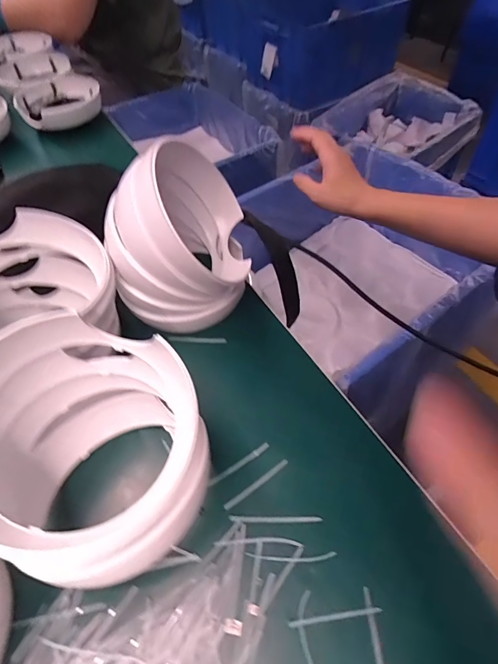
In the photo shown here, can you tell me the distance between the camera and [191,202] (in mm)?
341

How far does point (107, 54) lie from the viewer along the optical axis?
102.8cm

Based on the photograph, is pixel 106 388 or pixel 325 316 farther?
pixel 325 316

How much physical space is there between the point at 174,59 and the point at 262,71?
58.5 centimetres

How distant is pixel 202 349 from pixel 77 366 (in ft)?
0.343

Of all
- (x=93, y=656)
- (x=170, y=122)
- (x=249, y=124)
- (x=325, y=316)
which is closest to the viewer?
(x=93, y=656)

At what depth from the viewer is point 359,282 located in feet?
2.501

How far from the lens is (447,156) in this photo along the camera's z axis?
1.493 meters

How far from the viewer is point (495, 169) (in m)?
1.039

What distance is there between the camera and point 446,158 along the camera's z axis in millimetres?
1480

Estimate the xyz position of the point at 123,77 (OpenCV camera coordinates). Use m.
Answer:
(-0.364, -0.739, 1.088)

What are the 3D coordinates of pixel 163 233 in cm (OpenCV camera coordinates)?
(-5.6, -6.4, 24.7)

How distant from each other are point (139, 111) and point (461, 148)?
1.230m

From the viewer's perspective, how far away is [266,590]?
8.69 inches

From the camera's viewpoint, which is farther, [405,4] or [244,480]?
[405,4]

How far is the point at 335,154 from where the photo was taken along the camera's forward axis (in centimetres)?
42.5

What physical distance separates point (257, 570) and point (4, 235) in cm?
29.1

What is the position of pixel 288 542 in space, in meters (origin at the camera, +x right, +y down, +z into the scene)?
(0.024, 0.129, 0.234)

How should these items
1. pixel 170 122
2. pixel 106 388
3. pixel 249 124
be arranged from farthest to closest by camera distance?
pixel 170 122 > pixel 249 124 > pixel 106 388

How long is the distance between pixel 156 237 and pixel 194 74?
2519mm

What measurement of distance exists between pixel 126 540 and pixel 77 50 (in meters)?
1.313

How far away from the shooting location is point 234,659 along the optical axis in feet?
0.663

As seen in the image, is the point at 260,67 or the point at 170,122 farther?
the point at 260,67
